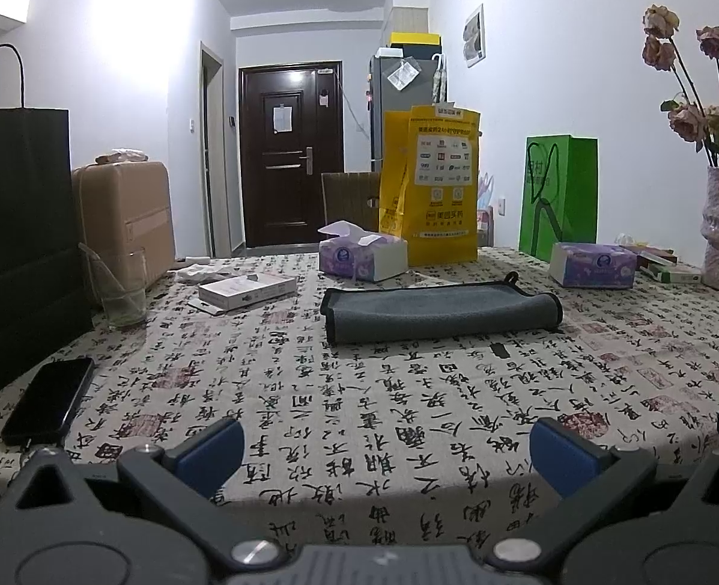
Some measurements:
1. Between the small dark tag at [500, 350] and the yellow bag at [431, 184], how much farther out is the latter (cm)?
approximately 32.5 centimeters
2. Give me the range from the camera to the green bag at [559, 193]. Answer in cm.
approximately 83.4 centimeters
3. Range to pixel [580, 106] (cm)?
approximately 136.8 centimeters
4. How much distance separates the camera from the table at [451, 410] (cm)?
approximately 36.6 centimeters
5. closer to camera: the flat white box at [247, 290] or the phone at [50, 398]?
the phone
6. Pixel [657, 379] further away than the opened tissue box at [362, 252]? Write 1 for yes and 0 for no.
0
